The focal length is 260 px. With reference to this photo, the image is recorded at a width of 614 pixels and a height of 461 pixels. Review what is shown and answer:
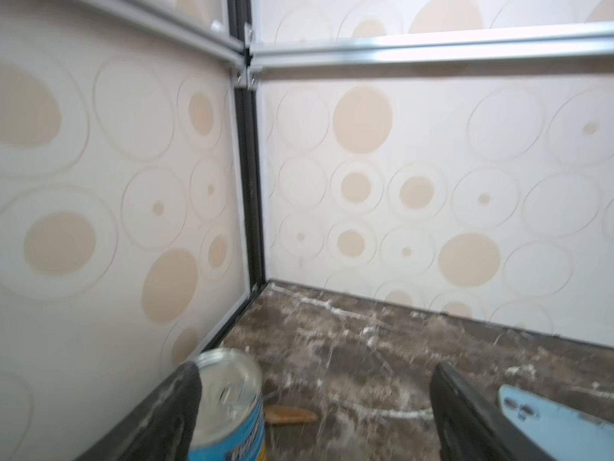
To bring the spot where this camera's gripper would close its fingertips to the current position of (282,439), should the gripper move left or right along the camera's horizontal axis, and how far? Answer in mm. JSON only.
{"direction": "left", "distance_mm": 29}

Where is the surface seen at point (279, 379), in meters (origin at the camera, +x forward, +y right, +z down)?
(0.364, -0.038, 0.195)

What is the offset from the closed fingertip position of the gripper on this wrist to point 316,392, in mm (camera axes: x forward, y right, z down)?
(252, 12, 152)

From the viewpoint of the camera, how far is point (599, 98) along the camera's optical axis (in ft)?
1.16

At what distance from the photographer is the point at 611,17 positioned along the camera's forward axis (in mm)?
324

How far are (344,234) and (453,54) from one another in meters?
0.33

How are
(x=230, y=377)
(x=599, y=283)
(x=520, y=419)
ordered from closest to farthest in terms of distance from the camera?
(x=230, y=377) → (x=520, y=419) → (x=599, y=283)

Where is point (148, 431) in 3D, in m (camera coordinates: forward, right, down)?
(0.068, -0.041, 0.048)

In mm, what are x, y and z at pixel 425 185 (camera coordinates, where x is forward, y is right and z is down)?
(460, 215, -76)

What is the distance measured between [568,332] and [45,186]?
2.563ft

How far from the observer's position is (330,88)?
0.45 metres

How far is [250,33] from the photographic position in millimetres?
449

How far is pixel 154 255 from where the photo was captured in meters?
0.36

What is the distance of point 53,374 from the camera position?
261mm

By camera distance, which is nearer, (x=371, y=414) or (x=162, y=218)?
(x=371, y=414)

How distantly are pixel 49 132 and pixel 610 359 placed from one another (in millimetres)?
775

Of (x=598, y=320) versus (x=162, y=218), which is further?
(x=598, y=320)

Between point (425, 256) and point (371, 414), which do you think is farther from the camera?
point (425, 256)

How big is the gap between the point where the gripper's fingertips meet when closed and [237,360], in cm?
18.6

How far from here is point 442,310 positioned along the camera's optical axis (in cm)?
52.2

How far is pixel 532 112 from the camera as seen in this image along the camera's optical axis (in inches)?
14.99

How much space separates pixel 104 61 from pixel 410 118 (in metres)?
0.42

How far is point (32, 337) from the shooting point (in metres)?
0.24

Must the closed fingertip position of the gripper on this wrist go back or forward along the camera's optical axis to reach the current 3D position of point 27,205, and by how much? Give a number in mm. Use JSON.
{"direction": "forward", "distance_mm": 134}

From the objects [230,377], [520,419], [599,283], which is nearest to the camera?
[230,377]

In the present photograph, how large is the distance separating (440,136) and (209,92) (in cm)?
38.8

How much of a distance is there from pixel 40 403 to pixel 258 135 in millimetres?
455
